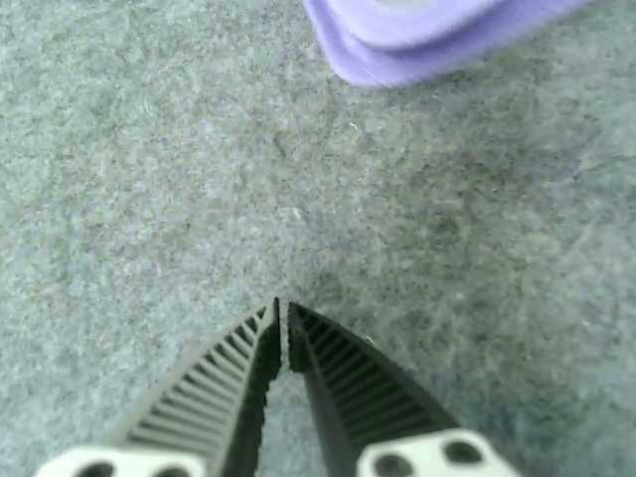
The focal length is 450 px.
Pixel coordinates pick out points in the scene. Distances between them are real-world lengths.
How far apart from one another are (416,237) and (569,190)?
0.054m

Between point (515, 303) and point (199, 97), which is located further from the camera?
point (199, 97)

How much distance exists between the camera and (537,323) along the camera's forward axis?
0.144 metres

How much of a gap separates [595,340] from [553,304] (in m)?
0.016

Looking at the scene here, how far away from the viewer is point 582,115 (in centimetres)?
15.9

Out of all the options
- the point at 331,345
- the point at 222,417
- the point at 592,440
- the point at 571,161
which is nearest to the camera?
the point at 222,417

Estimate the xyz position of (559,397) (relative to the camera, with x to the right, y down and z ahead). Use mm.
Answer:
(75, 48, 138)

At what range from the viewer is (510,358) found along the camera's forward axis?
14.2 cm

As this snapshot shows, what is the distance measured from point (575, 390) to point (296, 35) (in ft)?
0.526

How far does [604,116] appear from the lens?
15.8 cm

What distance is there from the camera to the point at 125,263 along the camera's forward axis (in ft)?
0.538

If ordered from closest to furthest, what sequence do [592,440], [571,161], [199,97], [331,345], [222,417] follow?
[222,417]
[331,345]
[592,440]
[571,161]
[199,97]

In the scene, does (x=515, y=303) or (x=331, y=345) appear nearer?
(x=331, y=345)

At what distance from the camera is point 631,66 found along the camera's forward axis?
0.528ft

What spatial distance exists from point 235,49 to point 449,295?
0.416 feet

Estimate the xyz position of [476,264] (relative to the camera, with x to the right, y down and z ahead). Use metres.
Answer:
(0.054, 0.009, 0.150)

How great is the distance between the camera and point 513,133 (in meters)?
0.160

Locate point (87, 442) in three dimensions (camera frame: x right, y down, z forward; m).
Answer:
(-0.076, 0.068, 0.149)

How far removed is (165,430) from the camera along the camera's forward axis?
80mm

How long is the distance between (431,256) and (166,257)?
94 mm

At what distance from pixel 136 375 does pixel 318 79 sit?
0.126 meters

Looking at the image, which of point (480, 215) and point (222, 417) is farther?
point (480, 215)

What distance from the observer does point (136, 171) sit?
173 mm
